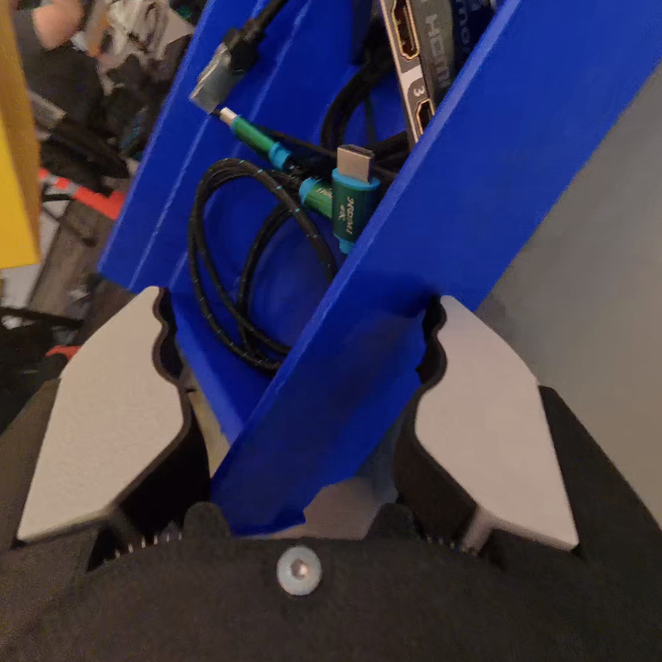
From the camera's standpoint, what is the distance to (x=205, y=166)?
0.719 ft

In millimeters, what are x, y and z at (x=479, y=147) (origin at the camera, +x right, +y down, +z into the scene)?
(39, -49, 101)

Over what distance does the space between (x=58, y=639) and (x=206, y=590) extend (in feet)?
0.056

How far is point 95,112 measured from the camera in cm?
155.5

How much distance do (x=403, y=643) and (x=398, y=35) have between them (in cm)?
15.4

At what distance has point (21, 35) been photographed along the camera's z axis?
1.252m

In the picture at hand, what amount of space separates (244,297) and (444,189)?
0.498 feet

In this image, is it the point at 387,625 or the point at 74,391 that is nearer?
the point at 387,625

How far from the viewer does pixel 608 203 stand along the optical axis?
15.2 cm

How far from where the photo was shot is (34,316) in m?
2.738

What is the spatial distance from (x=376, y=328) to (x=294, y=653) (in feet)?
0.288

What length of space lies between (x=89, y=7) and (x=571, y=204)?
80.44 inches

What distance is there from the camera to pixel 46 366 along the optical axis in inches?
15.30

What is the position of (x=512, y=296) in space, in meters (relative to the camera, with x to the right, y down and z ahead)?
(0.078, -0.015, 0.167)

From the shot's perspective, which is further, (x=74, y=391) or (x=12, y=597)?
(x=74, y=391)

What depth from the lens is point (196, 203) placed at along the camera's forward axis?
0.200 metres

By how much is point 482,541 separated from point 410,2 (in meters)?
0.148

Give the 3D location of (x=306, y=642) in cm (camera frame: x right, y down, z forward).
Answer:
(-0.3, 3.6, 4.4)

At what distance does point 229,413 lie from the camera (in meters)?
0.178

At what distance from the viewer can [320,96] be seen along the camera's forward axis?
0.757 ft
